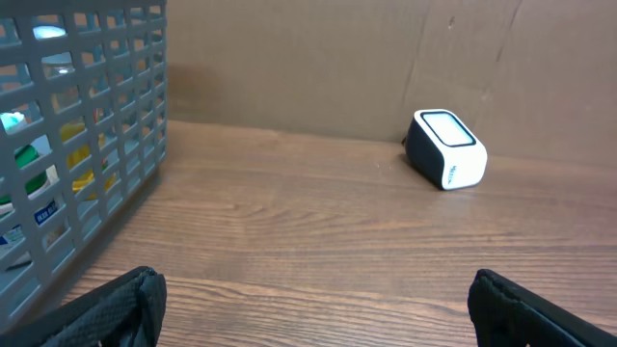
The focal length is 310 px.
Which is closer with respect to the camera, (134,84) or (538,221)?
(134,84)

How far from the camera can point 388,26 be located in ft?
1.74

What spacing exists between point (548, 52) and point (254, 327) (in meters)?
0.63

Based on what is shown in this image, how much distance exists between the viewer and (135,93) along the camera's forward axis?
305 mm

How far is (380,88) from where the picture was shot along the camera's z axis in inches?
23.02

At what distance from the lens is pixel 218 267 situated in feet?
1.02

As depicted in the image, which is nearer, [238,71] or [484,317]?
[484,317]

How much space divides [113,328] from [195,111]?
23.83 inches

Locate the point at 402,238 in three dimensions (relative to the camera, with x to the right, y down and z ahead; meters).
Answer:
(0.112, 0.078, 0.378)

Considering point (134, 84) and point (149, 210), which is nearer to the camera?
point (134, 84)

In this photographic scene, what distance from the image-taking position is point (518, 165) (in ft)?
1.95

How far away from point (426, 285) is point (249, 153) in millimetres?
340

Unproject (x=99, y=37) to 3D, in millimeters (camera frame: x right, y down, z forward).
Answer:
(-158, -103, 234)

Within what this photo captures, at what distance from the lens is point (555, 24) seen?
515 mm

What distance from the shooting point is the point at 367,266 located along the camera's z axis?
0.33m

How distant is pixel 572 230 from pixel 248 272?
43.6 cm

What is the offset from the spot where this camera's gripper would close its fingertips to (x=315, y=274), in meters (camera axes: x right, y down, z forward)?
(0.007, 0.067, 0.221)

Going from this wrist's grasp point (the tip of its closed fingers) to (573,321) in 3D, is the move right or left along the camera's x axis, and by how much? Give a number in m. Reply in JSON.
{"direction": "right", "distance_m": 0.055}

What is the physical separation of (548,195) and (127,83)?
0.61 metres

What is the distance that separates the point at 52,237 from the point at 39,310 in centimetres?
5.9

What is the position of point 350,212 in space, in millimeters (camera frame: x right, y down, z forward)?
(54, 50, 412)

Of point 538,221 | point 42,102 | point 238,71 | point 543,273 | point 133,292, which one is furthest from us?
point 238,71

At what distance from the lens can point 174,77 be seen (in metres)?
0.60

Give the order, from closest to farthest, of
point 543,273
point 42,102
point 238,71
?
point 42,102
point 543,273
point 238,71

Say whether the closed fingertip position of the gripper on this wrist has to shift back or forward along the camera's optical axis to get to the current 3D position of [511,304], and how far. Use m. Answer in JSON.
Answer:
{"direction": "back", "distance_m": 0.020}

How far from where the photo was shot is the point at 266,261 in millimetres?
324

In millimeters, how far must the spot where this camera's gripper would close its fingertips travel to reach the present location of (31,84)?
205
